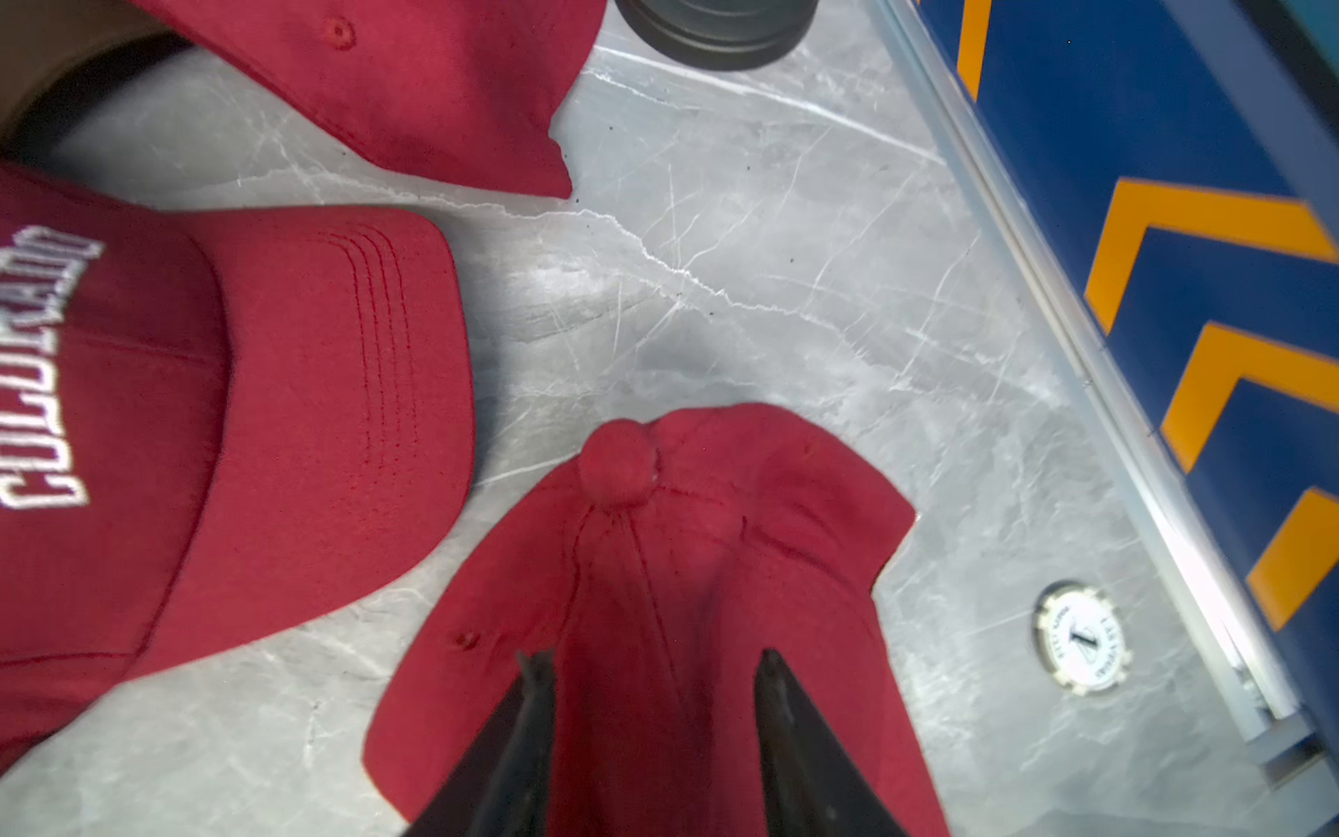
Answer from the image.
Input: Ignore everything else; how wide is the white round chip at (1082,638)? Report lengths in centimetres. Tell me briefly.
Output: 3.8 cm, roughly.
Input: Estimate how far from the lens the white round chip at (1082,638) is. Report lengths in centimetres. Tell me briefly.
Output: 19.4 cm from the camera.
